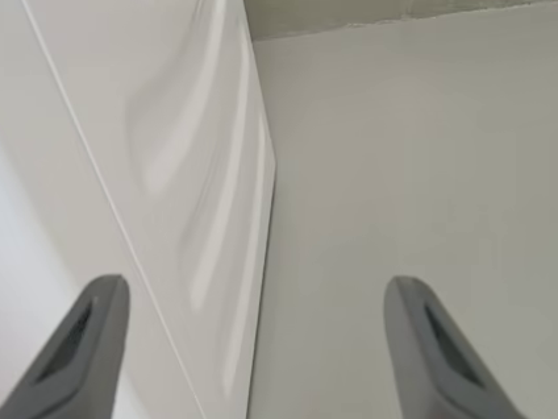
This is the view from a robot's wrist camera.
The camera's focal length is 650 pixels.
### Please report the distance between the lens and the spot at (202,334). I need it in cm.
37.3 cm

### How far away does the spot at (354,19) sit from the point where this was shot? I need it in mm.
889 mm

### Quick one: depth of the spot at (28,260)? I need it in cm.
21.6 cm

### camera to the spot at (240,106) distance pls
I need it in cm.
52.8 cm

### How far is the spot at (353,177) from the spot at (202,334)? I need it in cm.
35.2 cm

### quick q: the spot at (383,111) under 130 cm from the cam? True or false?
True

